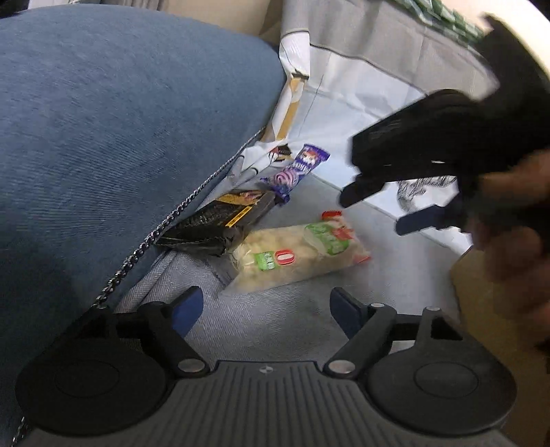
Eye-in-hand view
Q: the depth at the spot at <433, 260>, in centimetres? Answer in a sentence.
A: The distance between the lens and the spot at <433, 260> is 28.5 cm.
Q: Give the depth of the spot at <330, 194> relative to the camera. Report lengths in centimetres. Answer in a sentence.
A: The spot at <330, 194> lies at roughly 32.0 cm from the camera.
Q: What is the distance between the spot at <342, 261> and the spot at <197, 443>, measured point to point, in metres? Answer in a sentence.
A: The spot at <342, 261> and the spot at <197, 443> are 0.190 m apart.
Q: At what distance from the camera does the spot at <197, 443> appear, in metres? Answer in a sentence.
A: The spot at <197, 443> has a depth from the camera of 0.034 m.
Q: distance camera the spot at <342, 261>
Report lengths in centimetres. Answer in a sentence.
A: Along the camera's viewing axis, the spot at <342, 261> is 20.8 cm out.
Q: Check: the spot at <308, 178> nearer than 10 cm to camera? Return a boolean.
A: false
